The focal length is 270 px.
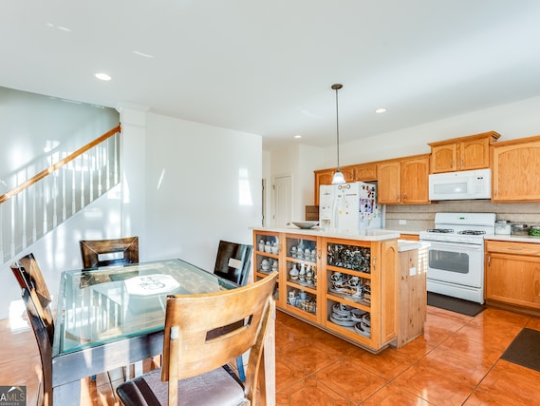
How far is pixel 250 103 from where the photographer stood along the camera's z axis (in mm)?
3426

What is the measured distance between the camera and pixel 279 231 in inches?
125

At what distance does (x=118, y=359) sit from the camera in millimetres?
1088

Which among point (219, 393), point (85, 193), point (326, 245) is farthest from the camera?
point (85, 193)

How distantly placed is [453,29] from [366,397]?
2721 mm

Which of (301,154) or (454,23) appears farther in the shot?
(301,154)

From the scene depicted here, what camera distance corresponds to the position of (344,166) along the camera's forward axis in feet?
17.9

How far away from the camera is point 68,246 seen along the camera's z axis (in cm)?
335

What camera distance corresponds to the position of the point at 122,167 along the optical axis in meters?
3.44

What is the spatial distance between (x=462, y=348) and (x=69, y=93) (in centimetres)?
487

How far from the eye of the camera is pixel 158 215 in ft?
12.4

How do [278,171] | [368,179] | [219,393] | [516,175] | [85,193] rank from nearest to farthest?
[219,393] < [516,175] < [85,193] < [368,179] < [278,171]

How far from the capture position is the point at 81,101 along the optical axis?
3393 mm

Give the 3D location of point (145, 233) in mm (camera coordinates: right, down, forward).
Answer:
(-1685, 413, 3636)

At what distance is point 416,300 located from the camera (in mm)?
2608

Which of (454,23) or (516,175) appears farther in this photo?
(516,175)

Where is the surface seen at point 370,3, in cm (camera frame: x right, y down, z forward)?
(66, -131, 177)

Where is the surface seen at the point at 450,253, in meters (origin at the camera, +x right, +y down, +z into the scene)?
(2.45, 0.68, 3.64)

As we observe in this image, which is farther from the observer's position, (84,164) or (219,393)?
(84,164)

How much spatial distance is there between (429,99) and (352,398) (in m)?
3.40

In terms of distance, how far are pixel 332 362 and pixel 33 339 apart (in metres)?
2.90

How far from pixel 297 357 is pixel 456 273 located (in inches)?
104

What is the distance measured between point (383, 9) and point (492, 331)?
3.15m
